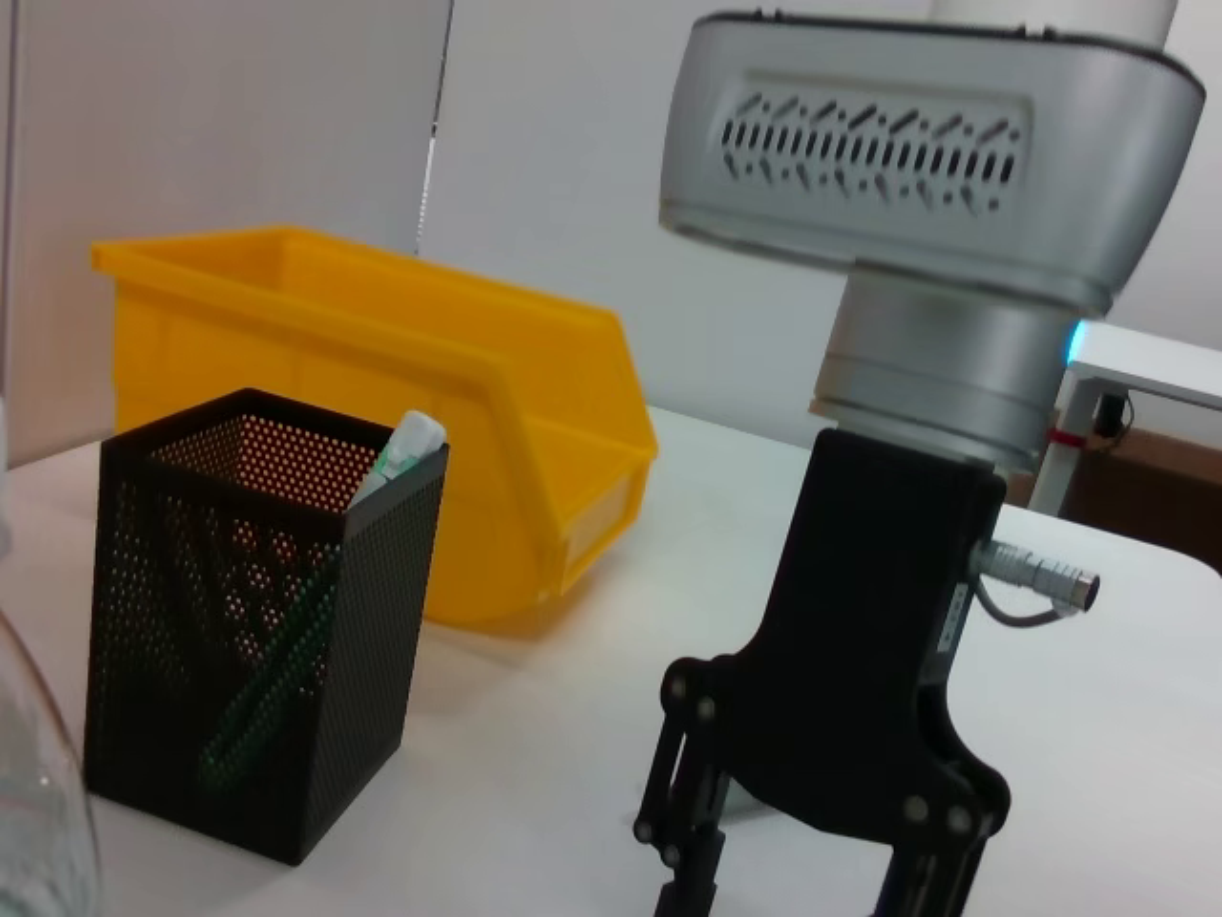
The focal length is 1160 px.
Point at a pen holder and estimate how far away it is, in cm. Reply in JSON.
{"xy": [260, 602], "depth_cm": 30.8}
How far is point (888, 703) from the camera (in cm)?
24.2
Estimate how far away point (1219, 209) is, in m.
2.511
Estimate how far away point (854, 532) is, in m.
0.241
